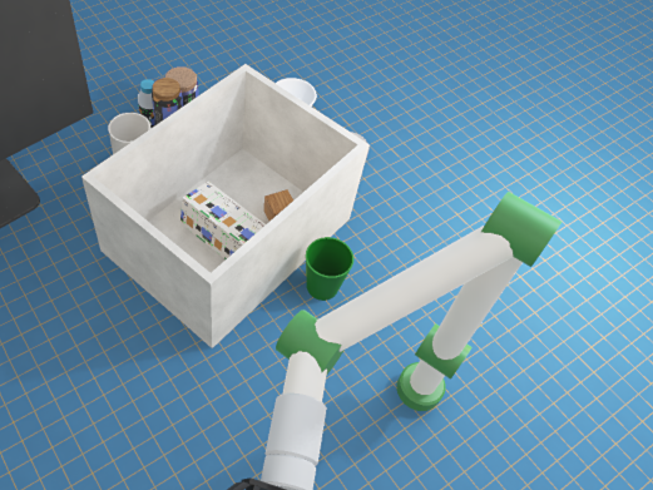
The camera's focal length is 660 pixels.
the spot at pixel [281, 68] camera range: 1604 millimetres
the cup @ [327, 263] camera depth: 1258 millimetres
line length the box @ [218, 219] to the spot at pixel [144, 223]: 211 millimetres
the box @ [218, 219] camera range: 1221 millimetres
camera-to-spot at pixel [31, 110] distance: 1213 millimetres
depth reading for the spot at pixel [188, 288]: 1058 millimetres
